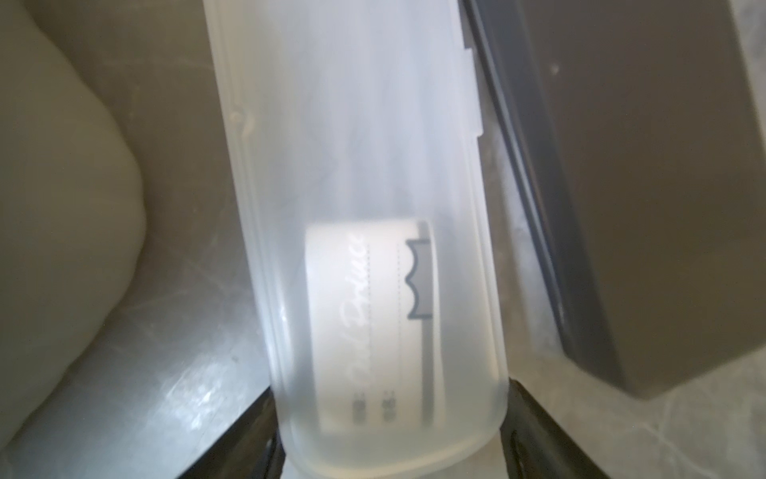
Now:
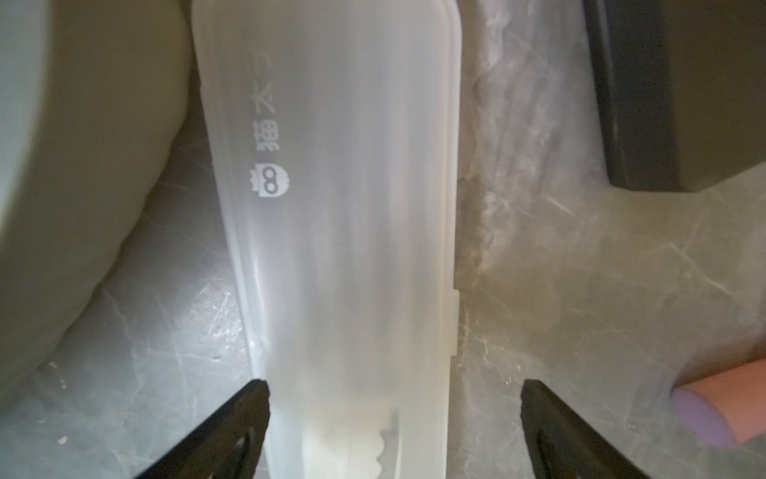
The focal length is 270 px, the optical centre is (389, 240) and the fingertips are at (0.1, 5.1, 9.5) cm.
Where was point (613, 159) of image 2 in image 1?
[564, 337]
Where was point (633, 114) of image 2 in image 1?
[573, 304]
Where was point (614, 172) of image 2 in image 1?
[567, 348]
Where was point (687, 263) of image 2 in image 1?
[666, 446]
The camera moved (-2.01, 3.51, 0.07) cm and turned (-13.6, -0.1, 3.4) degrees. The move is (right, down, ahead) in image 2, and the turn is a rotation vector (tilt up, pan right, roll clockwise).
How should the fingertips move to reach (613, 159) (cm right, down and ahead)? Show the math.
Same point in image 1: (564, 337)
Lens distortion: small, but non-square pixels can throw off triangulation
Depth by eye ≈ 10.3 cm
Right of the camera ≈ 8.6 cm
Down from the camera ≈ -2.9 cm
Offset = (right, down, depth) − fingertips = (8.6, -2.9, 10.3) − (0.1, 5.1, 9.5) = (8.5, -8.0, 0.8) cm
If I closed now, would that point be between the fingertips? no
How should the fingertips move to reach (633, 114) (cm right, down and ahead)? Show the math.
Same point in image 1: (573, 304)
Lens distortion: small, but non-square pixels can throw off triangulation
Depth by eye ≈ 9.2 cm
Right of the camera ≈ 8.3 cm
Down from the camera ≈ -4.0 cm
Offset = (right, down, depth) − fingertips = (8.3, -4.0, 9.2) − (0.1, 5.1, 9.5) = (8.2, -9.1, -0.3) cm
If I closed now, would that point be between the fingertips? no
